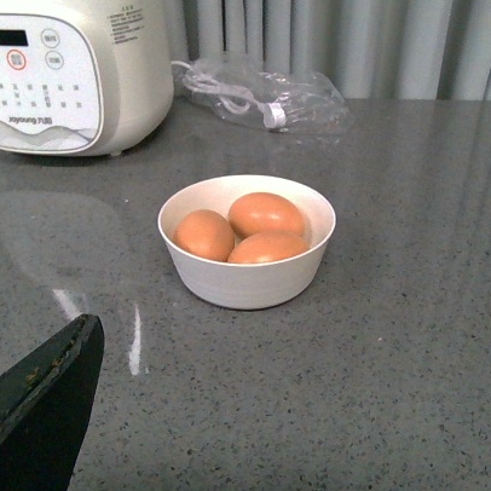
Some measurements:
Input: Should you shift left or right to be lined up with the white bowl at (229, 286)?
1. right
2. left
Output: 2
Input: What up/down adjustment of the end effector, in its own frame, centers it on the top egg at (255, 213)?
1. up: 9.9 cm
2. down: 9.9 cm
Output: 2
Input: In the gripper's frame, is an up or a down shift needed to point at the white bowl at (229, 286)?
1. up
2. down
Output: 2
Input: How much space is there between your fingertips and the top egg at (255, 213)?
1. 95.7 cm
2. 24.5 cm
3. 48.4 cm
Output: 2
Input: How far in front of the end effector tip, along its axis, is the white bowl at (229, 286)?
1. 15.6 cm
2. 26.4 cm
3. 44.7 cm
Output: 1
